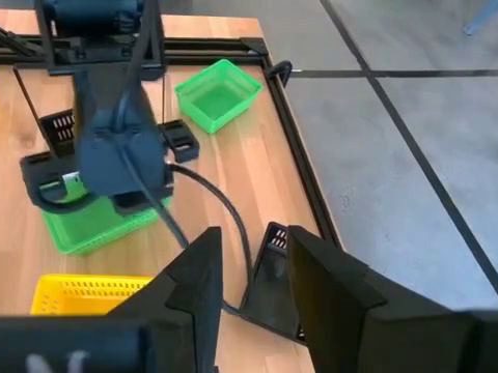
Q: Forward distance along the approach axis, fingertips to the black basket near column 269, row 306?
A: It's 32.1 cm.
Q: Quick one: lateral offset from the jaws to the black basket near column 269, row 306?
A: Close to 5.7 cm right.
Q: Quick one: in the hand's frame, is the black basket near column 269, row 306 up or down from the tool line, and how far?
A: Move 29.9 cm down.
